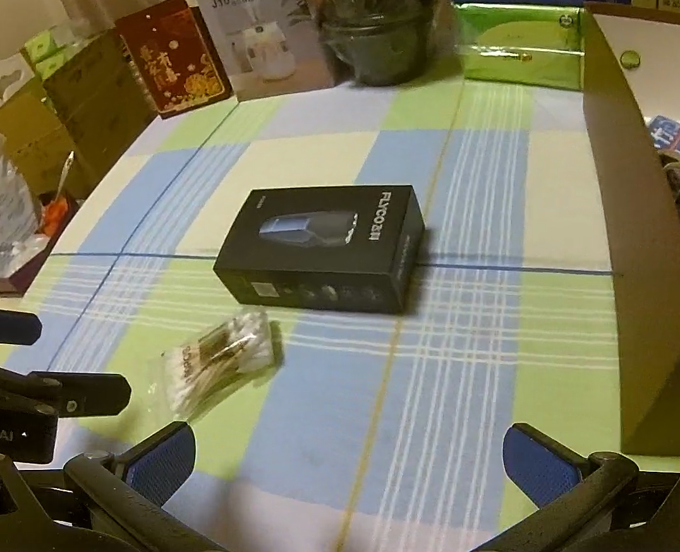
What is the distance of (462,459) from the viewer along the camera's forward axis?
0.228 m

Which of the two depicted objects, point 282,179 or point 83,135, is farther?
point 83,135

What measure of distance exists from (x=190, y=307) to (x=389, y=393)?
17.8 centimetres

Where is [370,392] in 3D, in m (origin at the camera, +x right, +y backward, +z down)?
(0.018, -0.270, 0.068)

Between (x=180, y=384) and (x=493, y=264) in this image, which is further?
(x=493, y=264)

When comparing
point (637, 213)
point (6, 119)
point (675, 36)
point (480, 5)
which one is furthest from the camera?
point (6, 119)

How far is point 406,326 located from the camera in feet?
0.973

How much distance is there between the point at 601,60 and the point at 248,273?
0.296 metres

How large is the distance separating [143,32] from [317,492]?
57.0 centimetres

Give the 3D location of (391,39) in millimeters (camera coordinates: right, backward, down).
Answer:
(54, -464, -256)

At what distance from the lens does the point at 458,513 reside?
0.683 feet

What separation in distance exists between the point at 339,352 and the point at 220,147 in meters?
0.329

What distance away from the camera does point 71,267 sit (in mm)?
449

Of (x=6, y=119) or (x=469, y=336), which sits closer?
(x=469, y=336)

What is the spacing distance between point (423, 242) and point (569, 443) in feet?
0.581

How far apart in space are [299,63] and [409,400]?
43.7cm

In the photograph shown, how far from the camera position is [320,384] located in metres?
0.282

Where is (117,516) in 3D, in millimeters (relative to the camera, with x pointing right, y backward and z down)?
(-37, -64, 39)

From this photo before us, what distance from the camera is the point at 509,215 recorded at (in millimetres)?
339

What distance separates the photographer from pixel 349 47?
47.9 centimetres

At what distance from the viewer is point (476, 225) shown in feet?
1.117

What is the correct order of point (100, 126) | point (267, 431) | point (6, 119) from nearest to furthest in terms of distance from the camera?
point (267, 431) → point (6, 119) → point (100, 126)

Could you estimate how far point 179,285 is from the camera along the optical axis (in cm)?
38.0
